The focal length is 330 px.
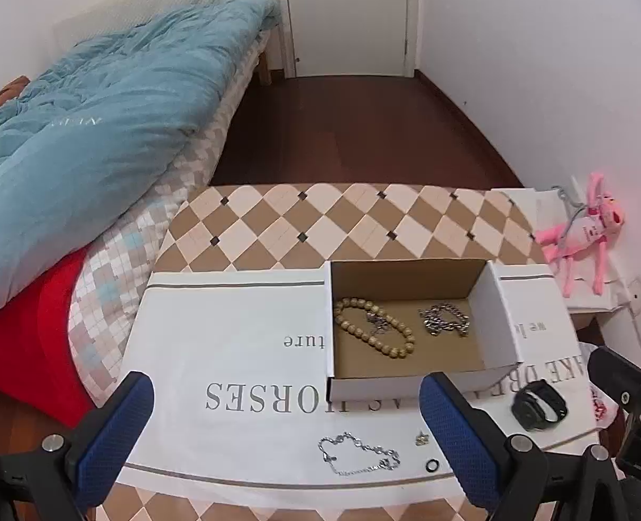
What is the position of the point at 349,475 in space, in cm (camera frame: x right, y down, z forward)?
(3.1, 19.4, 24.8)

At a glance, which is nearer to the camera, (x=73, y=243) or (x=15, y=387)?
(x=73, y=243)

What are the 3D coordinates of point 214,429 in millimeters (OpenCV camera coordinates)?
(-100, 164, 273)

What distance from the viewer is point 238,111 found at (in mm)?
1704

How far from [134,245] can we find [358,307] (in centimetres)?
31.7

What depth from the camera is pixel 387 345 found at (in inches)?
12.73

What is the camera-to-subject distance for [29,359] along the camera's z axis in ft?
0.98

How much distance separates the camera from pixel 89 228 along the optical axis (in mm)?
357

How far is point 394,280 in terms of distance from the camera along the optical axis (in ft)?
1.11

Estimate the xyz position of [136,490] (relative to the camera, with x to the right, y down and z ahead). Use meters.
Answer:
(-0.175, 0.226, 0.222)

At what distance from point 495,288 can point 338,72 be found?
7.284ft

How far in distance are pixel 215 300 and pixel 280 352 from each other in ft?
0.34

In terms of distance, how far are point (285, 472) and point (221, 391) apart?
0.10 meters

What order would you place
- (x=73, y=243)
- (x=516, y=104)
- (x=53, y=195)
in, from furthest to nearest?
1. (x=516, y=104)
2. (x=73, y=243)
3. (x=53, y=195)

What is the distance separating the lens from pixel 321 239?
0.43m

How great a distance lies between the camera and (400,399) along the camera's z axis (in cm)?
29.5

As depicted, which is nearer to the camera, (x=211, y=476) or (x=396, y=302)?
(x=211, y=476)

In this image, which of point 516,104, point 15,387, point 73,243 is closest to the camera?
point 73,243

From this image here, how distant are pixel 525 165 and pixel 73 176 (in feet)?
4.63

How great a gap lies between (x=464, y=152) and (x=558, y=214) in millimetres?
716

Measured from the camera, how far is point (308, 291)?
0.38 m

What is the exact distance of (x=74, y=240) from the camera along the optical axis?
0.34 meters

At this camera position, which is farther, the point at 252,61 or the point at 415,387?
the point at 252,61
